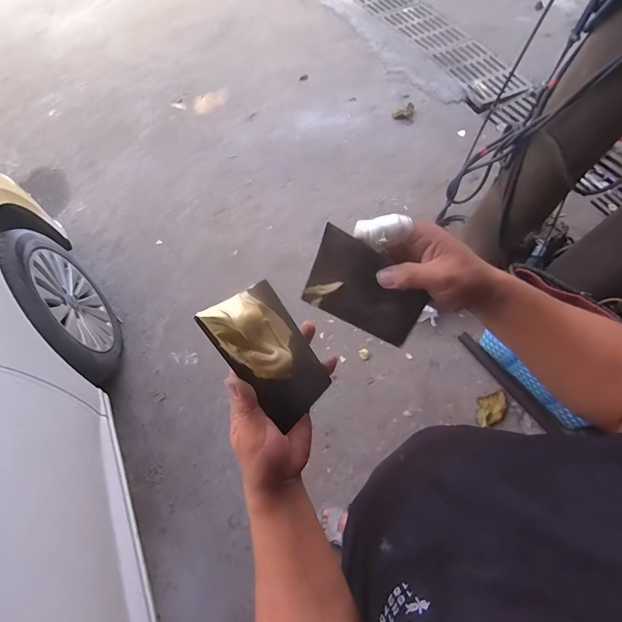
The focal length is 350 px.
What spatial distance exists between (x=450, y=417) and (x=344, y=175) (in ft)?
4.577

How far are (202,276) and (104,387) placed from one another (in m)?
0.705

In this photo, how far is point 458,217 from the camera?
176.3 centimetres

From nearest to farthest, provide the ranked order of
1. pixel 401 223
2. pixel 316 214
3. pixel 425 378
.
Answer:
pixel 401 223, pixel 425 378, pixel 316 214

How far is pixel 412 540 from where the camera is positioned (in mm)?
290

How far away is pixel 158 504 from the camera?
1253 mm

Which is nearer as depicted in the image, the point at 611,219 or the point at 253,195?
the point at 611,219

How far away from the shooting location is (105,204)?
198.0 centimetres

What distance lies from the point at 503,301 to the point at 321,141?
2.019m

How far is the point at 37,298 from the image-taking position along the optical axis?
1.107 metres

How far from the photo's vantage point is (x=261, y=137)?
6.836 feet

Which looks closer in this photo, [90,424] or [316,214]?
[90,424]

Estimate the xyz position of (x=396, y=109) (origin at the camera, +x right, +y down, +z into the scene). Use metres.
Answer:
(0.541, -1.268, 2.223)

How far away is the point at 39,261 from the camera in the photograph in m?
1.271

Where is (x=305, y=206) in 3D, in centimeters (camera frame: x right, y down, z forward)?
(-3.1, -56.7, 191.7)

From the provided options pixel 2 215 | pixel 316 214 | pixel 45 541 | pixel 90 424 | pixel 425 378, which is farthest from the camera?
pixel 316 214

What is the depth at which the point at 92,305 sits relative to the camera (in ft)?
4.926

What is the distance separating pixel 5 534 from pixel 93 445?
0.361 m

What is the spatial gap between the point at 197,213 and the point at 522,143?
151.7 centimetres

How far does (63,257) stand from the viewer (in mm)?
1454

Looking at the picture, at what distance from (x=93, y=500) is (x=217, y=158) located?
1790 mm

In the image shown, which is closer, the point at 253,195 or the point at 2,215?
the point at 2,215

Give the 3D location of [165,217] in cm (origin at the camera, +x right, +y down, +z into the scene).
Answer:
(-79.1, -50.8, 191.6)
